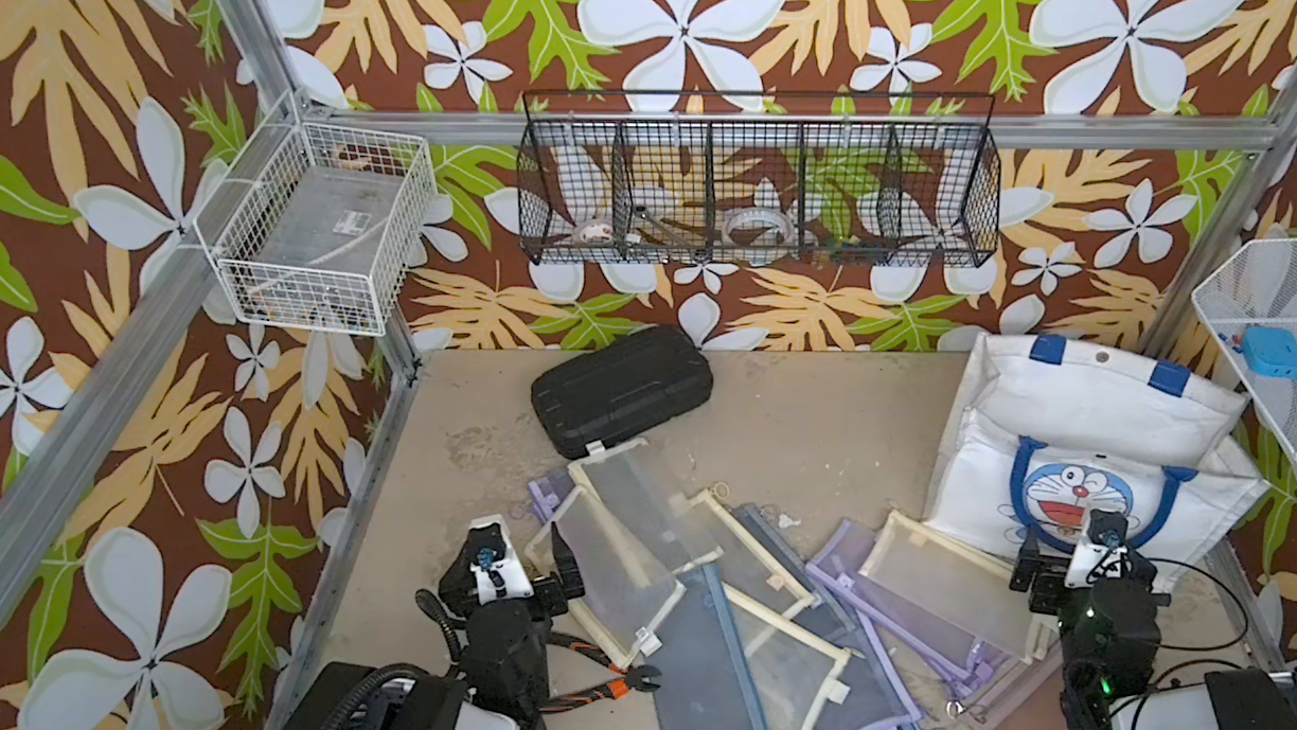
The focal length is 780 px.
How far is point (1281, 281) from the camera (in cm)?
97.8
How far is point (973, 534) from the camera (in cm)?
102.3
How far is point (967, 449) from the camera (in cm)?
90.5
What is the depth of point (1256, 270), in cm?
103.9
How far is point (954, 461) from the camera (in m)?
0.931
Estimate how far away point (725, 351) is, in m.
1.256
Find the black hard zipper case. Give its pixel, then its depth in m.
(661, 377), 1.128 m
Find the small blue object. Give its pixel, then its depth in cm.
(1271, 351), 87.3 cm
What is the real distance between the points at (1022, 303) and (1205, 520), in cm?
45.2
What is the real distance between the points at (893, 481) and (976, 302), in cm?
32.8
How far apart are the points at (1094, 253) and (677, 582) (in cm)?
76.7
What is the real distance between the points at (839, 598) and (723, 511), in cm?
19.5
